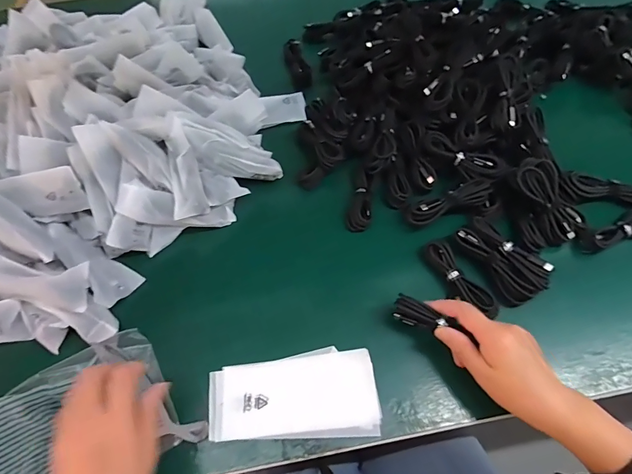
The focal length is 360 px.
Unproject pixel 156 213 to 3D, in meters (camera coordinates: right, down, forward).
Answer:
(-0.208, -0.031, 0.456)

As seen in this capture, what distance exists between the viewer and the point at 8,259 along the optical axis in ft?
1.350

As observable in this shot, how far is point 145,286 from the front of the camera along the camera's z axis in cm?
46.8

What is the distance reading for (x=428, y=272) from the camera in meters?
0.479

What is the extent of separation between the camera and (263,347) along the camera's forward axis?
522 mm

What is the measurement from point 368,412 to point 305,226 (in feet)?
0.870

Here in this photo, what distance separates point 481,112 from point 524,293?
258 millimetres

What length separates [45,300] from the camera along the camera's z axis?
0.408 metres

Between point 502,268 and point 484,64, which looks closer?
point 502,268

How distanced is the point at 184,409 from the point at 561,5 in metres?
0.928

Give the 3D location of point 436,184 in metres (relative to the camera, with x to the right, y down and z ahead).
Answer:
(0.169, -0.075, 0.524)

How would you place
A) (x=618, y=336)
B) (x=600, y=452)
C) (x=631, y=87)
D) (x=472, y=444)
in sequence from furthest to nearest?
(x=631, y=87) > (x=472, y=444) > (x=618, y=336) > (x=600, y=452)

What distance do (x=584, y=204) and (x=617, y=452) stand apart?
0.995 ft

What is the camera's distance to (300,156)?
1.812 feet

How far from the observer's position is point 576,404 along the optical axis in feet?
1.084

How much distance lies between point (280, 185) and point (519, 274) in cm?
33.0

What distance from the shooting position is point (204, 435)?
14.16 inches

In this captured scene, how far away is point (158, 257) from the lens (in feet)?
1.586

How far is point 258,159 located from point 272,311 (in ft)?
0.731

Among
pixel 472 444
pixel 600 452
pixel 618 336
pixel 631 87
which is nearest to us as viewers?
pixel 600 452

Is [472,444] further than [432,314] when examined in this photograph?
Yes

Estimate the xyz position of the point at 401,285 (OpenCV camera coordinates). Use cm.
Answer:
(11.6, 6.7, 50.5)
